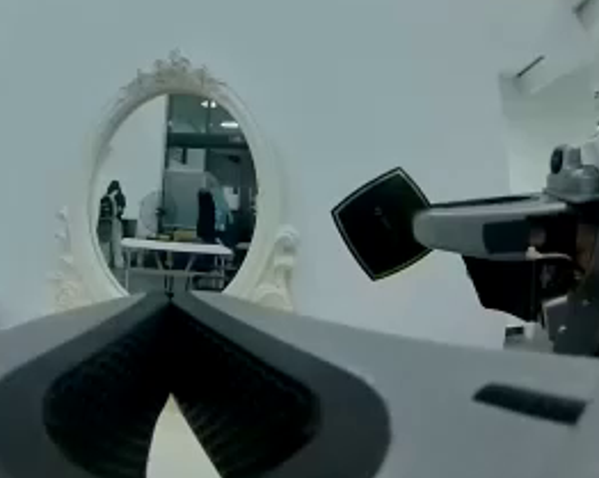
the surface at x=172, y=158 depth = 827 mm
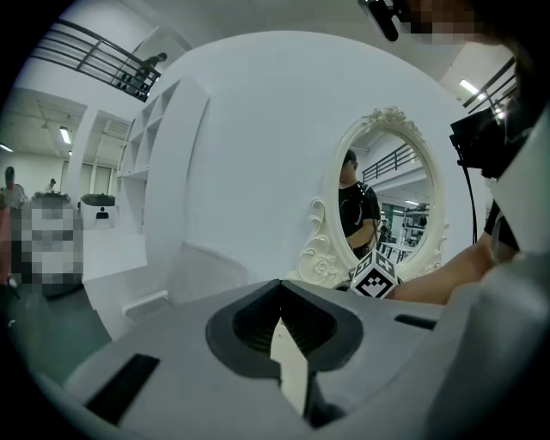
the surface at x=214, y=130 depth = 645 mm
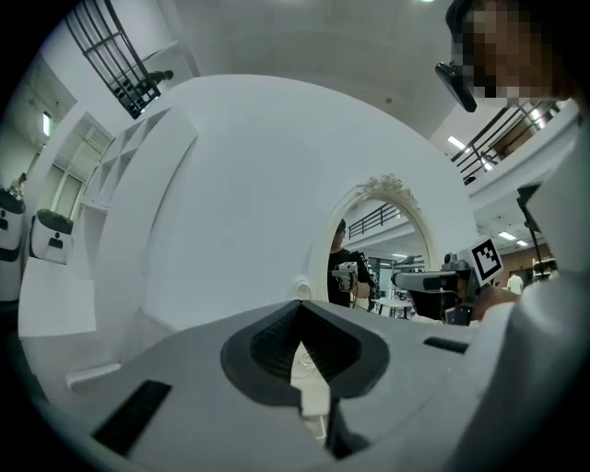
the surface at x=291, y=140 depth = 613 mm
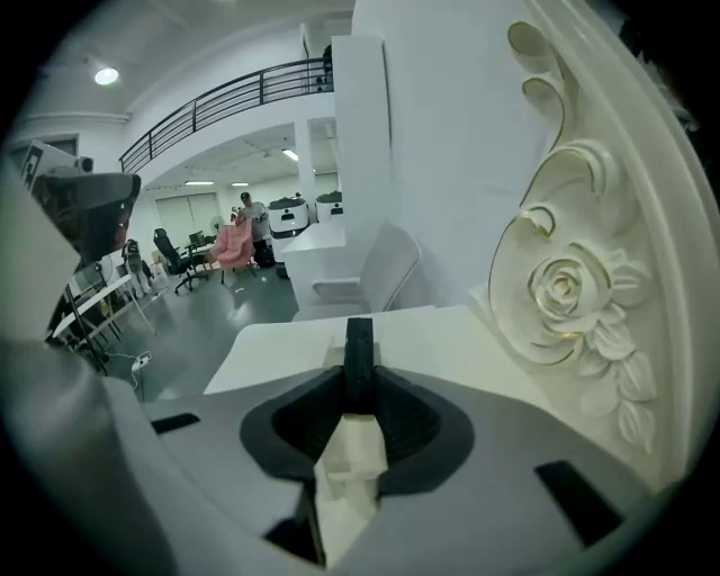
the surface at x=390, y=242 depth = 575 mm
